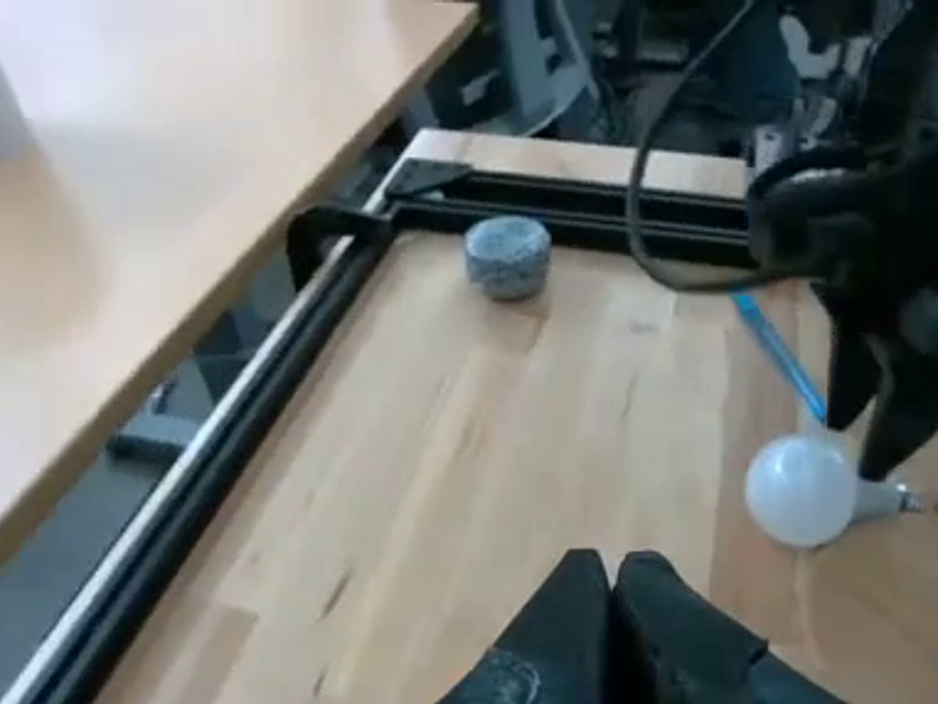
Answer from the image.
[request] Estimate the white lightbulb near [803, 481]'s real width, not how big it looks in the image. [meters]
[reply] Close to 0.059 m.
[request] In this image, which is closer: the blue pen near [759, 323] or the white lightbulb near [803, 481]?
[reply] The white lightbulb, I think.
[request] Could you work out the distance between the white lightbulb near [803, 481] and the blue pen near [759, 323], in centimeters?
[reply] That's roughly 18.1 cm.
